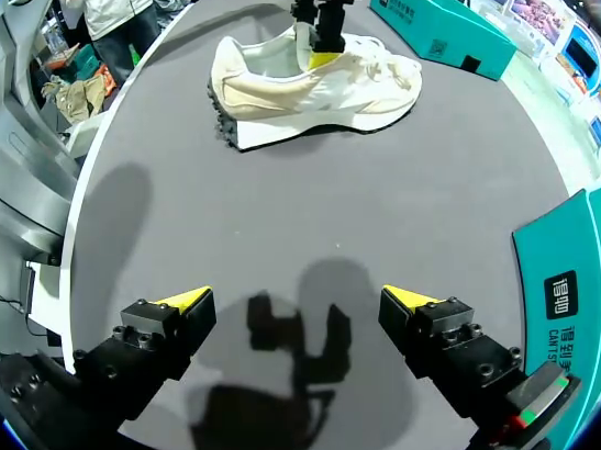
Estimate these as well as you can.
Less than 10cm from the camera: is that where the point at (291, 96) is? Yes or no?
no
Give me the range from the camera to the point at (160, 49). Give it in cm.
37.0cm
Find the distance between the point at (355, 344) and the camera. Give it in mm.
191mm
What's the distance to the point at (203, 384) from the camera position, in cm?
17.2cm
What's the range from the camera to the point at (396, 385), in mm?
174mm
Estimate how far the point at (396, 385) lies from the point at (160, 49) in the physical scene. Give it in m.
0.752m
